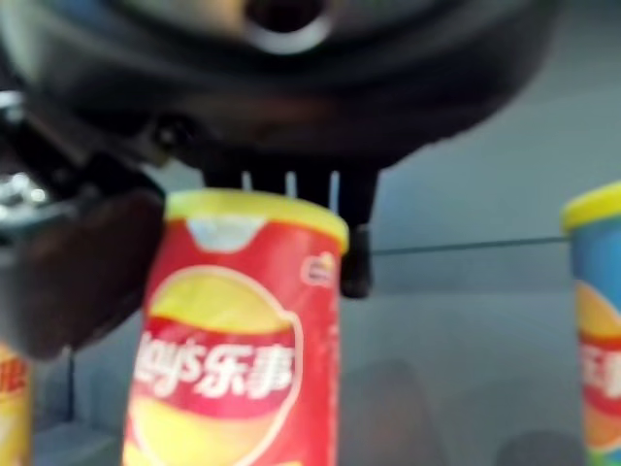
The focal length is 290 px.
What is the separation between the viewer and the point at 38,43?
43 millimetres

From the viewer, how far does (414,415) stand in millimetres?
249

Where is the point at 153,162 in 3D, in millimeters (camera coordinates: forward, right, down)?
(76, -41, -21)

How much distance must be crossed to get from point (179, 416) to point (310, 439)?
0.042 m

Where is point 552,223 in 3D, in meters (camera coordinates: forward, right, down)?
(0.235, 0.196, -0.015)

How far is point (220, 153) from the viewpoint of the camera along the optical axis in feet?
0.244

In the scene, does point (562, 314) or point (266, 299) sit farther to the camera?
point (562, 314)

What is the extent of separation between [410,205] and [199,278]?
244 mm

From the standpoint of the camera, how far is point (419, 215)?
278 mm

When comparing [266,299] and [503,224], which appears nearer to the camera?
[266,299]

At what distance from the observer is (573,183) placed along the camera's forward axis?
0.767 ft

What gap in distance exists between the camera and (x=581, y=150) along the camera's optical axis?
9.27 inches

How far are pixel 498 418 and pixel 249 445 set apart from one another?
22.9cm

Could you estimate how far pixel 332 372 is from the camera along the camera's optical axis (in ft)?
0.322

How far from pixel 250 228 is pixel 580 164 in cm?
28.6

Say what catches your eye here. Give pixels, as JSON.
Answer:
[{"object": "blue can", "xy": [596, 321]}]

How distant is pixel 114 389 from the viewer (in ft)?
1.316

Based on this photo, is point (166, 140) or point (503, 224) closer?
point (166, 140)
